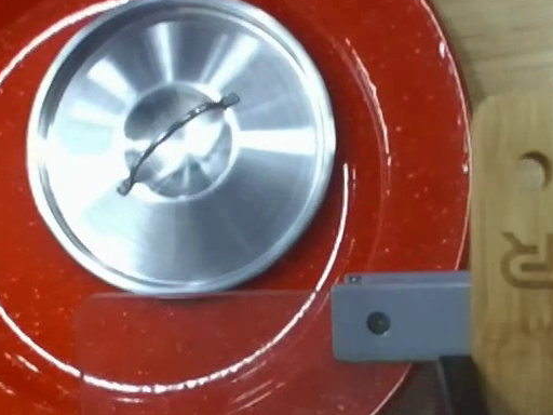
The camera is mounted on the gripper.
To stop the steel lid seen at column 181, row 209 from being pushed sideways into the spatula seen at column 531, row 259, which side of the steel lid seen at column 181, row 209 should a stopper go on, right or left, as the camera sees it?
right
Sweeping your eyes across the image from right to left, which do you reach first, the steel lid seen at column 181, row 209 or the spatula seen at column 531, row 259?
the spatula
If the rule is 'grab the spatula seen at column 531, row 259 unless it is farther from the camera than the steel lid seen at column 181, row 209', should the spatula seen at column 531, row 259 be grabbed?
yes
